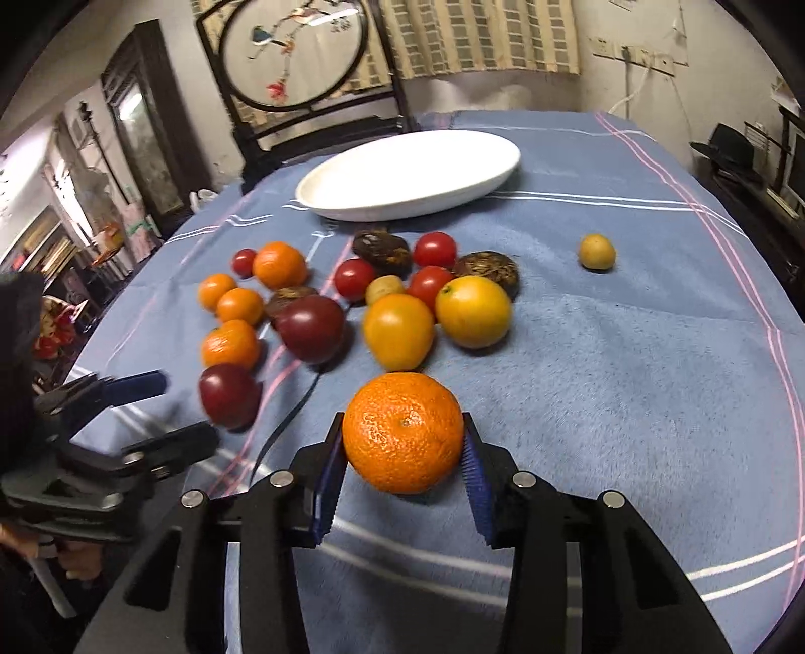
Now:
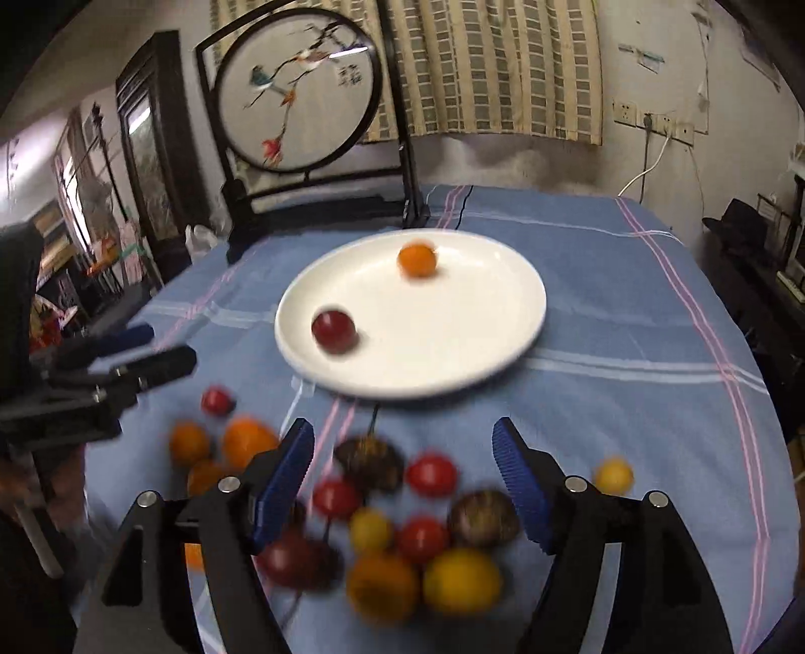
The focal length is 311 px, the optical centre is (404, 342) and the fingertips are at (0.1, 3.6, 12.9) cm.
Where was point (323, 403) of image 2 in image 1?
[343, 238]
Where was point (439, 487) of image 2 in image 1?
[442, 253]
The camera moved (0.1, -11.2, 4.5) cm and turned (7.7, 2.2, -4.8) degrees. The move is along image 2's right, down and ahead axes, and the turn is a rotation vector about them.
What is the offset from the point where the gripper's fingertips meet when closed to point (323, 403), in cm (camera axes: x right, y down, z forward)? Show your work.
Match in image 1: (343, 238)
Lens distortion: too large to triangulate
Depth by eye ~ 23.8 cm
Right of the camera ~ -6.4 cm
Down from the camera ~ 4.9 cm
Offset = (right, down, depth) - fingertips = (-6.4, 4.9, 23.8) - (0.1, 3.6, 12.9) = (-6.5, 1.3, 10.9) cm
Would the fingertips close on that exact spot? no
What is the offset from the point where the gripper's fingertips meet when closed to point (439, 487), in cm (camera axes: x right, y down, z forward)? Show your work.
Match in image 1: (442, 253)
Lens distortion: too large to triangulate
Depth by eye ~ 16.0 cm
Right of the camera ~ 2.0 cm
Down from the camera ~ 8.2 cm
Offset = (right, down, depth) - fingertips = (2.0, 8.2, 16.0) - (0.1, 3.6, 12.9) = (1.9, 4.6, 3.1) cm
Would the fingertips close on that exact spot? no
